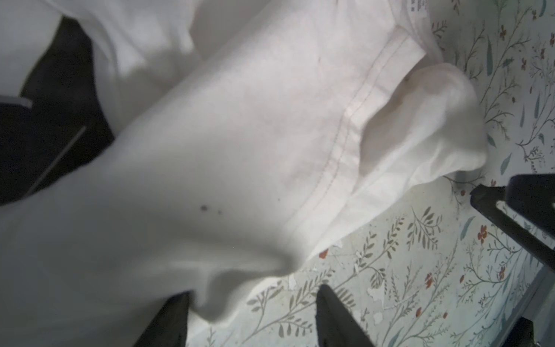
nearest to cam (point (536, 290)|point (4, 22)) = point (4, 22)
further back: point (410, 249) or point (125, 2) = point (410, 249)
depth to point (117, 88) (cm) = 7.5
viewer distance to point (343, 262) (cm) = 16.4
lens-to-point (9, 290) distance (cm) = 5.8
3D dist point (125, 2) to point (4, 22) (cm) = 3.6
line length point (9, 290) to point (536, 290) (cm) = 55.6
